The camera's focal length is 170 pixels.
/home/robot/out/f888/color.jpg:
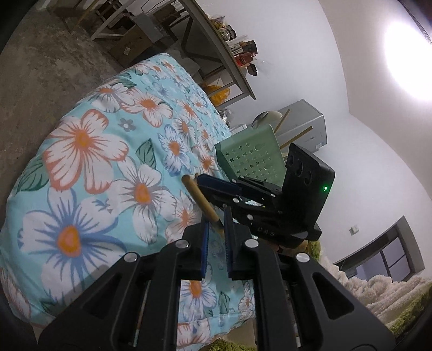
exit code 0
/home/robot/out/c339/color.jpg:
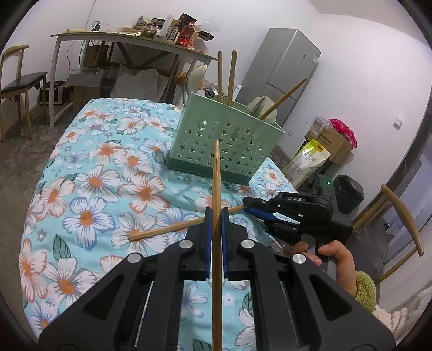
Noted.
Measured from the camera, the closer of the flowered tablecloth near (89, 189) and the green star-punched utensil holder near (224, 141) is the flowered tablecloth.
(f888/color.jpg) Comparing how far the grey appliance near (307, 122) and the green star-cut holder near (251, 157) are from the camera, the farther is the grey appliance.
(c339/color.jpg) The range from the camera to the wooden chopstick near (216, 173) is 5.8 inches.
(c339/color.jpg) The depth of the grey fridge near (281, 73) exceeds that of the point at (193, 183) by 54.6 inches.
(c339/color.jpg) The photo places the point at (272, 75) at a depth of 66.1 inches.
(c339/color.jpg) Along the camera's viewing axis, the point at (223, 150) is 11.4 inches out.
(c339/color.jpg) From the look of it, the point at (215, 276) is 3.6 inches from the camera.
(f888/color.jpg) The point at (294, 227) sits 6.5 inches from the camera.
